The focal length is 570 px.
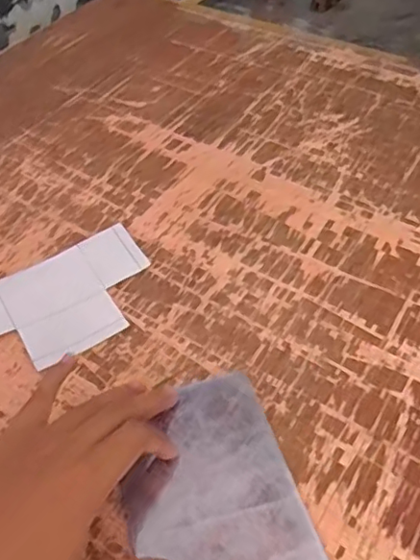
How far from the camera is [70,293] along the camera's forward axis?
473 millimetres

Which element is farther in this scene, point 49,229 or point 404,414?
point 49,229

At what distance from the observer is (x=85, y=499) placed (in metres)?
0.312

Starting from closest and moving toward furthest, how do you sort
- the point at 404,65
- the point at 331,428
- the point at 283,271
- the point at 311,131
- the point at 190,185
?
the point at 331,428 < the point at 283,271 < the point at 190,185 < the point at 311,131 < the point at 404,65

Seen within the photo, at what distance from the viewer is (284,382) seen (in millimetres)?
430

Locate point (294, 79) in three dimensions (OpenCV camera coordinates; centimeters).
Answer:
(10.8, -25.6, 71.0)

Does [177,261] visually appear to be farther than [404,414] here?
Yes

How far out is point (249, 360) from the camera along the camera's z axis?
44.2 cm

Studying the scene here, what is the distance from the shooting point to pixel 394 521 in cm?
37.0

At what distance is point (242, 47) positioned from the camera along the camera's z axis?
2.518ft

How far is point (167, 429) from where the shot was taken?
1.331 feet

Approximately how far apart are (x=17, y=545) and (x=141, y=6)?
77.9 cm

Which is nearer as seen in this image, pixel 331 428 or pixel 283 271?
pixel 331 428

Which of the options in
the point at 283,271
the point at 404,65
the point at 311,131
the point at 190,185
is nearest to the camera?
the point at 283,271

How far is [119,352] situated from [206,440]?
0.098 m

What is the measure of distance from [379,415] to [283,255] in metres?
0.161

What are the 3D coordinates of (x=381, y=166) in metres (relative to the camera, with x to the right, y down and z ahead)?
(0.177, -0.118, 0.594)

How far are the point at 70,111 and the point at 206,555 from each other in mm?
507

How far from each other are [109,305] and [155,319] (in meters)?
0.040

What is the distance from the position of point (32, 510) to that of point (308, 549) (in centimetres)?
16.5

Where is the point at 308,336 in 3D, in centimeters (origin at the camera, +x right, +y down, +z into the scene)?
(7.6, 4.3, 45.6)

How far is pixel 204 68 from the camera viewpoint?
73.0 cm

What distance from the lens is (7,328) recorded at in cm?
45.3
